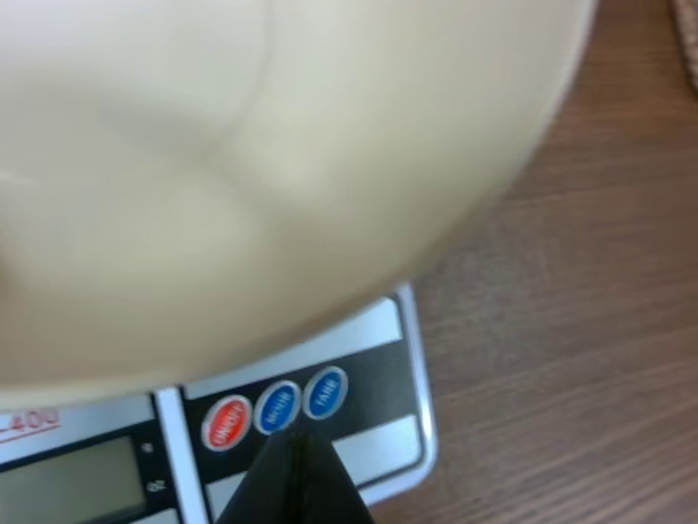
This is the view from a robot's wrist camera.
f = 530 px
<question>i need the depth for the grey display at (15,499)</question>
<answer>Looks like 11.3 centimeters.</answer>
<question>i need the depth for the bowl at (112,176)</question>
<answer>Looks like 11.2 centimeters.</answer>
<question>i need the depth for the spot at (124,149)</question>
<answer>Looks like 11.4 centimeters.</answer>
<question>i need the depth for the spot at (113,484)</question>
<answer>Looks like 12.3 centimeters.</answer>
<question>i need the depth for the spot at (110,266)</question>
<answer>Looks like 9.4 centimeters.</answer>
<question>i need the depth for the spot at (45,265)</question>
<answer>Looks like 9.3 centimeters.</answer>
